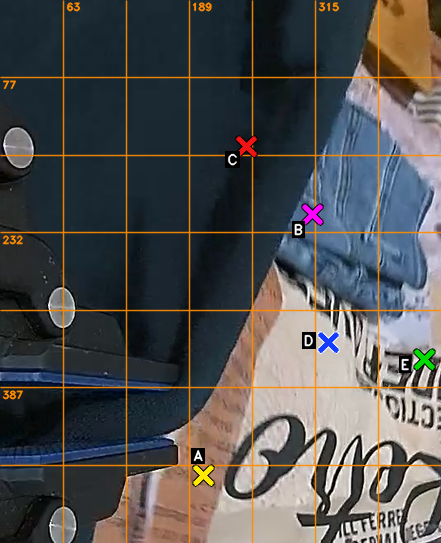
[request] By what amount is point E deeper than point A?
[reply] 19.0 centimeters
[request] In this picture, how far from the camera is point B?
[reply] 37.8 centimeters
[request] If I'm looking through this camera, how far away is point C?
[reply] 15.0 centimeters
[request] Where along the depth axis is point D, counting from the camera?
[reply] 35.5 centimeters
